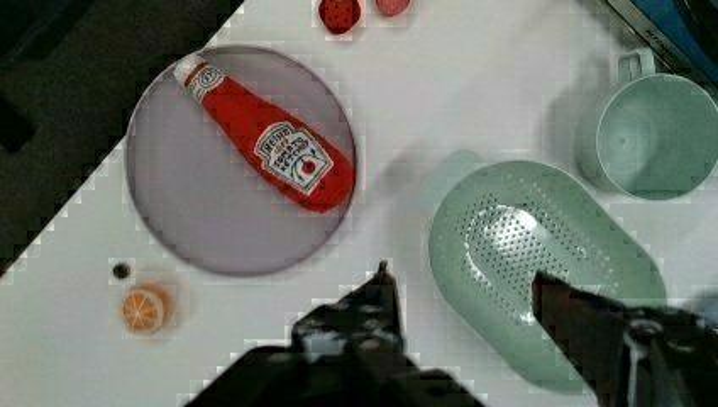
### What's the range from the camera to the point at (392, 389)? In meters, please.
0.086 meters

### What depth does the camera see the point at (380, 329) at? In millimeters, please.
118 millimeters

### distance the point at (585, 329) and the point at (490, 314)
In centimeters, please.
40.5 centimeters

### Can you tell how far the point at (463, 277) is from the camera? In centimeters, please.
54.3 centimeters

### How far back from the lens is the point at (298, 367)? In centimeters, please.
10.3 centimeters

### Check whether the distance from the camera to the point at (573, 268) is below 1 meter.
yes

